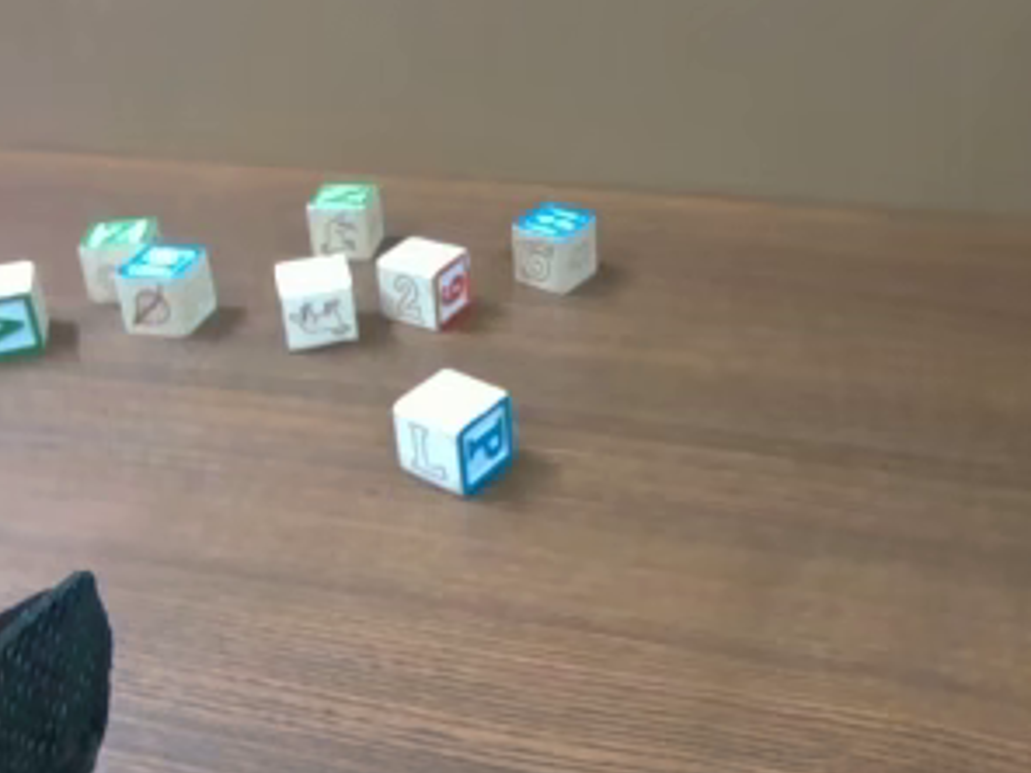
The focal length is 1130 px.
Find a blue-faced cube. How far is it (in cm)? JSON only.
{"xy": [451, 412], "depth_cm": 40.0}
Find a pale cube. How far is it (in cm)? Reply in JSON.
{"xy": [430, 266], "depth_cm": 50.3}
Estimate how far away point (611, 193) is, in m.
0.649
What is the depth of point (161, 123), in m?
0.694
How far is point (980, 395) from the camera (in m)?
0.462
